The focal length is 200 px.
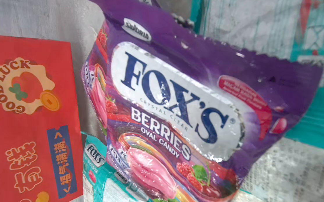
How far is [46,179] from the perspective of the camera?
0.831ft

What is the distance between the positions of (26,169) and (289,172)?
26.8 centimetres

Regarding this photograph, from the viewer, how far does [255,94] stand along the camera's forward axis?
3.45 inches

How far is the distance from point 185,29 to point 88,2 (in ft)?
0.65

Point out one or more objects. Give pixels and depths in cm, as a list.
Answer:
- purple packet (177, 106): 11.6 cm

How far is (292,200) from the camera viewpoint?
0.10 m

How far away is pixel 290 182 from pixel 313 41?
0.07 metres

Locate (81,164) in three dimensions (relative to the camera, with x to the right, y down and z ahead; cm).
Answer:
(-11.1, 8.4, 28.2)

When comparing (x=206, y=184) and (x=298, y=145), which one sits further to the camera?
(x=206, y=184)

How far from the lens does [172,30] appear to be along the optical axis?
110 mm

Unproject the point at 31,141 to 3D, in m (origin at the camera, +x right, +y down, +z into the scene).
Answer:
(-0.148, 0.045, 0.241)

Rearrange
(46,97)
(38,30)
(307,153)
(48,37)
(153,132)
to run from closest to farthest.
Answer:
(307,153) → (153,132) → (46,97) → (48,37) → (38,30)

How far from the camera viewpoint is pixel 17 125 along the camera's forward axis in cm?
23.2

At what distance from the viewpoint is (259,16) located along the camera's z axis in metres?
0.10

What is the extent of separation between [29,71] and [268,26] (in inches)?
9.45

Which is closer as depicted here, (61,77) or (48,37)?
(61,77)

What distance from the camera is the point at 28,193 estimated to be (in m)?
0.24

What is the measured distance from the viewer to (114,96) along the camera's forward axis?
14.9 centimetres
